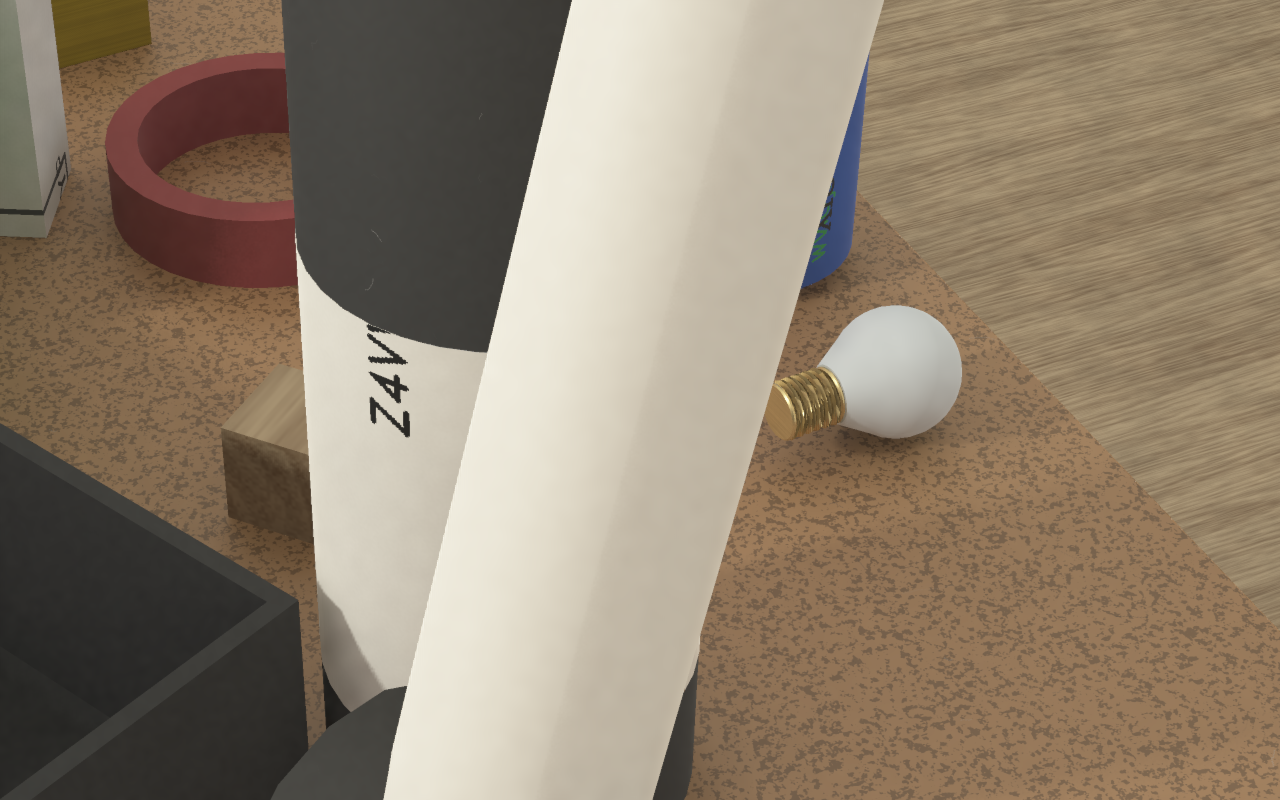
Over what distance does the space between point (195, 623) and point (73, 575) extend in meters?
0.042

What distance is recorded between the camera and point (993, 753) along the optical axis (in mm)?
659

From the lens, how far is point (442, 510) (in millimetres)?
550

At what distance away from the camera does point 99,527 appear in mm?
614

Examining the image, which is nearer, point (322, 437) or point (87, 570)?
point (322, 437)

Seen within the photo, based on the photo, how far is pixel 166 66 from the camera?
900 millimetres

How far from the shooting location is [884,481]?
739 millimetres

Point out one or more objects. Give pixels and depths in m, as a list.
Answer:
- bulb [873,379]: 0.731 m

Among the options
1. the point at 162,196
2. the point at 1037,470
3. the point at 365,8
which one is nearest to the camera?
the point at 365,8

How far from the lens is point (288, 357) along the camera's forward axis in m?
0.776

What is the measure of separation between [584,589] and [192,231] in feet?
1.306

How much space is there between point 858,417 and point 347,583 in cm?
19.9

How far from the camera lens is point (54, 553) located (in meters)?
0.633

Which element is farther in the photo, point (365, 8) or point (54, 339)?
point (54, 339)

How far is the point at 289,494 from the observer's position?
2.313 feet

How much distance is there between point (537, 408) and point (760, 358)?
3.5 cm

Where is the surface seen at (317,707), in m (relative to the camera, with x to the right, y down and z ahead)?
(-0.079, 0.076, 0.665)

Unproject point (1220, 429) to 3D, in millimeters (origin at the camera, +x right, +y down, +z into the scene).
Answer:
(420, 21, 1959)
